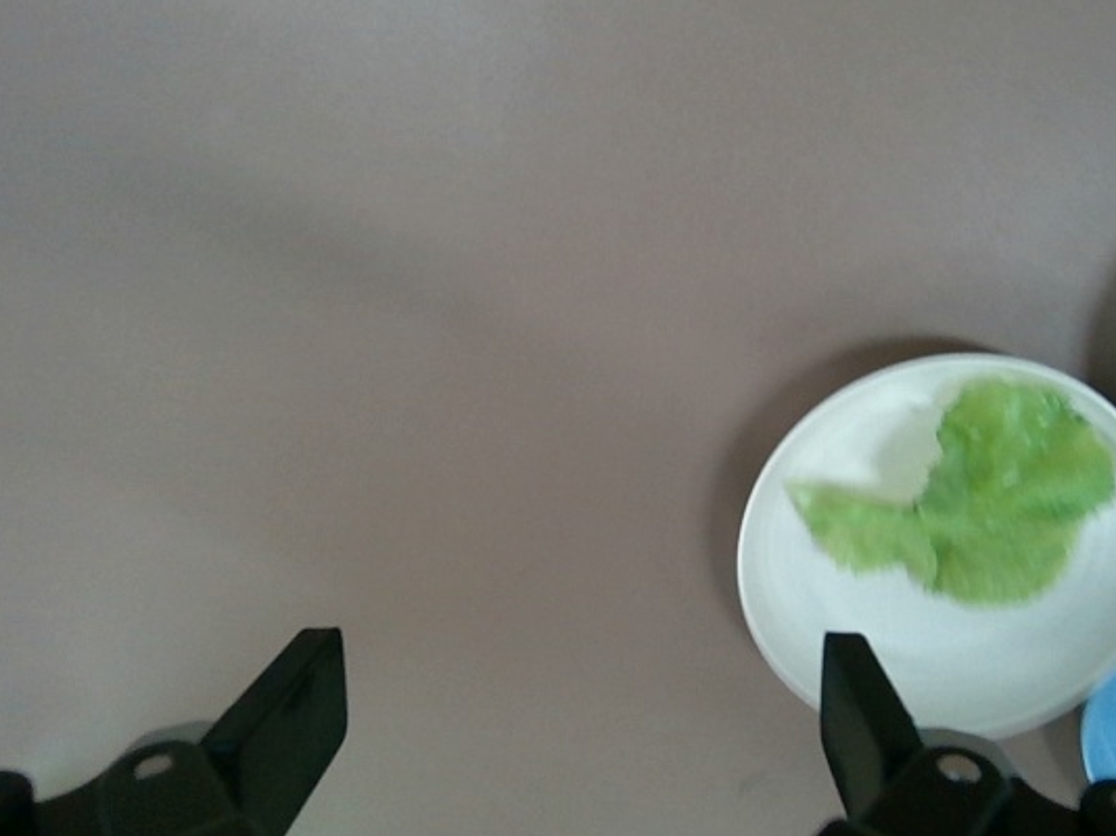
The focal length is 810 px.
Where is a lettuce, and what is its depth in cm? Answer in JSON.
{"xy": [987, 538], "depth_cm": 42.7}
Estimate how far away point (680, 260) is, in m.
0.422
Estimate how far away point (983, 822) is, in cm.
9.4
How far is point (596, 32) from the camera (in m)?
0.397
